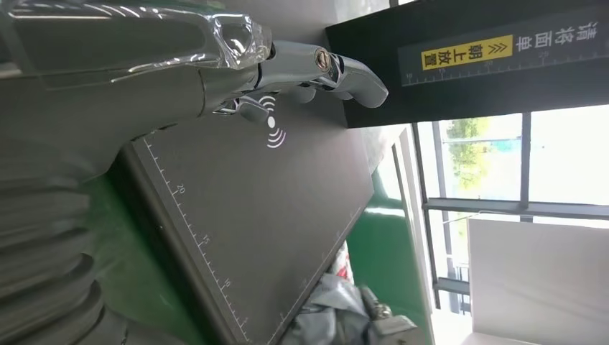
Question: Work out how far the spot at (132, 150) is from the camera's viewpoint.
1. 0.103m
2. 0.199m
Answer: 2

